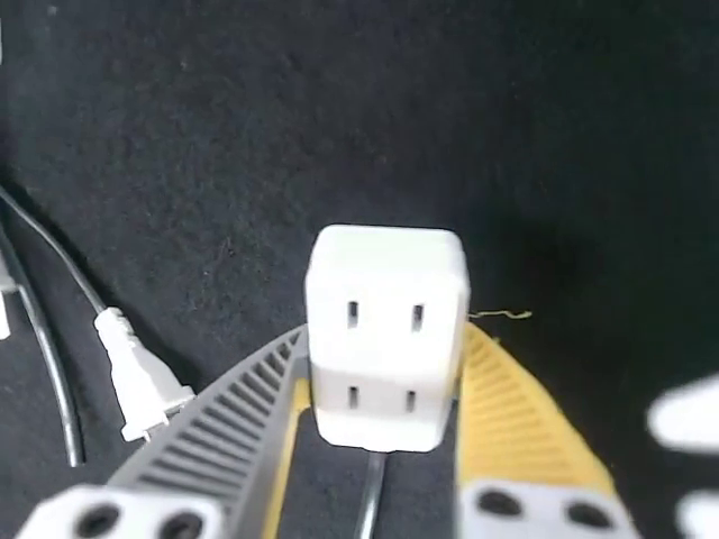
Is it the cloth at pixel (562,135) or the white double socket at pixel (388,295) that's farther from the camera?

the cloth

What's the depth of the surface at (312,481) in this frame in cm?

14.7 cm

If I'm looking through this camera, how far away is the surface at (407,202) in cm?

13.3 cm

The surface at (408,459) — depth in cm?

13.8 cm

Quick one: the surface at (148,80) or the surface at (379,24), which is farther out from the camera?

the surface at (148,80)

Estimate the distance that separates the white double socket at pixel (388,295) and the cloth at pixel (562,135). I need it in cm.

5.9 cm

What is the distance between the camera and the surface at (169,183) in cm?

15.4 cm

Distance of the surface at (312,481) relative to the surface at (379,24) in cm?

12.6 cm

